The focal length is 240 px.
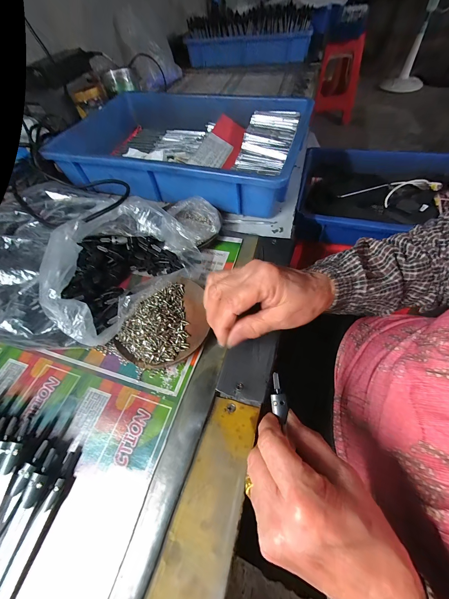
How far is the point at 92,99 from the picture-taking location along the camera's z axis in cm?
50.8

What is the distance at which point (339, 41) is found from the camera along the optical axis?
4.685 feet

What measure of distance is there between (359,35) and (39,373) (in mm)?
2591

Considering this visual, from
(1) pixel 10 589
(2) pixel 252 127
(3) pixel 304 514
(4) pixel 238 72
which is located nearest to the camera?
(3) pixel 304 514

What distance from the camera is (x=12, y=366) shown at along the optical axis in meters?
0.274

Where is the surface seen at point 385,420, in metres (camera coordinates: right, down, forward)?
(0.163, 0.122, 0.240)

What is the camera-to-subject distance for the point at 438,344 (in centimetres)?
20.5

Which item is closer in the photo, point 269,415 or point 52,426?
point 269,415

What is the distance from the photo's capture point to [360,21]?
5.099ft

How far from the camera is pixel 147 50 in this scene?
75.3 centimetres

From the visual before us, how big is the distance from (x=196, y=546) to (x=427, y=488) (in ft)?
0.627

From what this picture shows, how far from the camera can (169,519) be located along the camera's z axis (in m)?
0.188

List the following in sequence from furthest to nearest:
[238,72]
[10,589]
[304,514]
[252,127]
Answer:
[238,72], [252,127], [10,589], [304,514]

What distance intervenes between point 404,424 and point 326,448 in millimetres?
110

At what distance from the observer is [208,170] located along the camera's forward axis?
0.335 meters

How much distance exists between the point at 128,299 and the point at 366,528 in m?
0.260

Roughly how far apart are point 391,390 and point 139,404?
0.256 meters

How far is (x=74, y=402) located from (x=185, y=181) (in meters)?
0.329

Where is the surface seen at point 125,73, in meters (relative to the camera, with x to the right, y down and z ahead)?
(-0.231, -0.528, 0.554)

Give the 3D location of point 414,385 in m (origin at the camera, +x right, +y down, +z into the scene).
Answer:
(0.177, 0.080, 0.221)

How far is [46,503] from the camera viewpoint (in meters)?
0.195

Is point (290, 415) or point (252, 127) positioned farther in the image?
point (252, 127)
